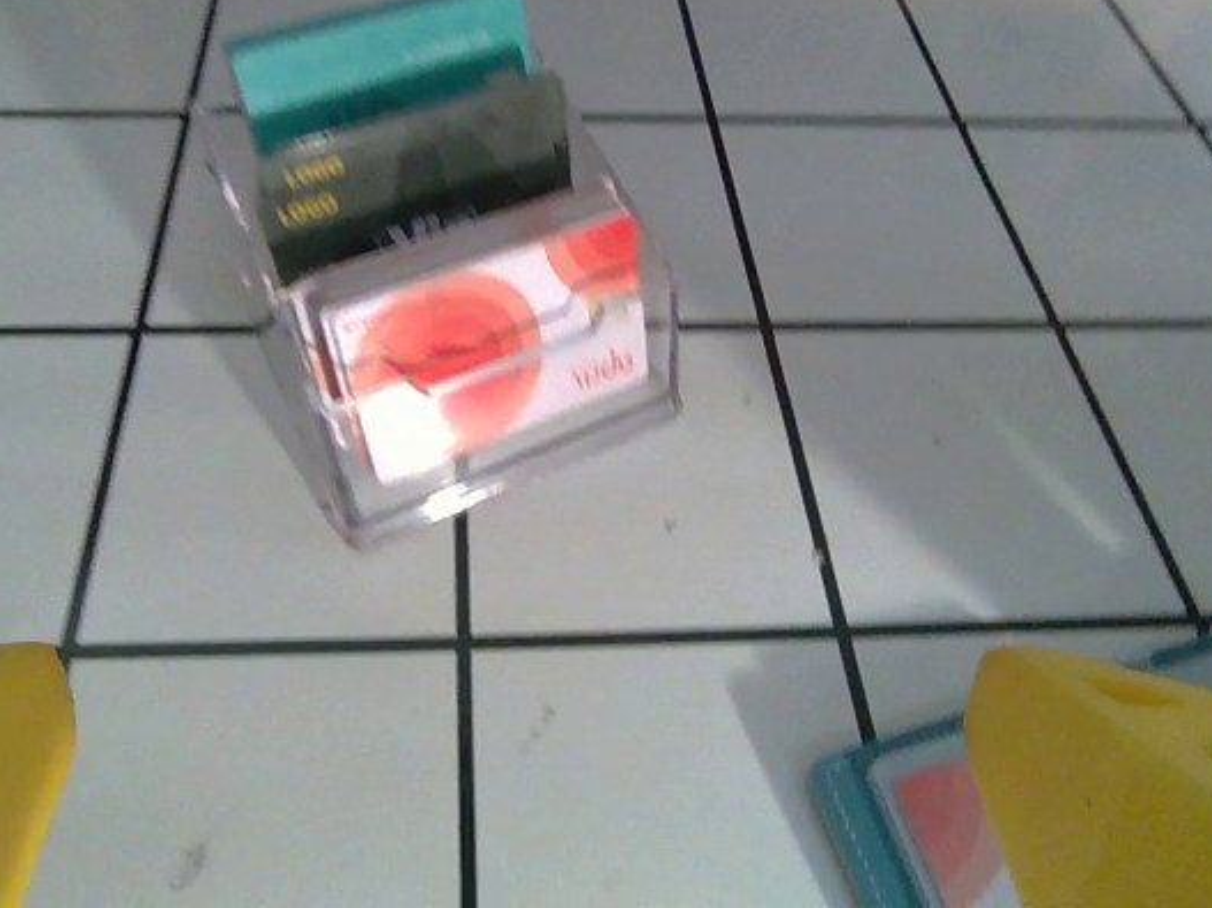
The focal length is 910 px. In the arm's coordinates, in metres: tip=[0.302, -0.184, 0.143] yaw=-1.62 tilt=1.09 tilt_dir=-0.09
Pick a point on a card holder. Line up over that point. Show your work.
Card holder: pixel (458, 362)
Spot straight below the gripper: (464, 866)
Gap right in the image ≈ -0.006 m
Gap up in the image ≈ 0.110 m
Image right, in the arm's axes = (cos(yaw), sin(yaw)) = (cos(-1.62), sin(-1.62)) = (-0.049, -0.999)
Image up, in the arm's axes = (-sin(yaw), cos(yaw)) = (0.999, -0.049)
Move = gap right × image right + gap up × image up = -0.006 × (-0.049, -0.999) + 0.110 × (0.999, -0.049) = (0.110, 0.001) m
New position = tip + move = (0.302, -0.184) + (0.110, 0.001) = (0.412, -0.183) m
Distance to move = √(0.110² + 0.001²) = 0.110 m
Lined up before the move (within 0.02 m)? 0.110 ≥ 0.02, so no
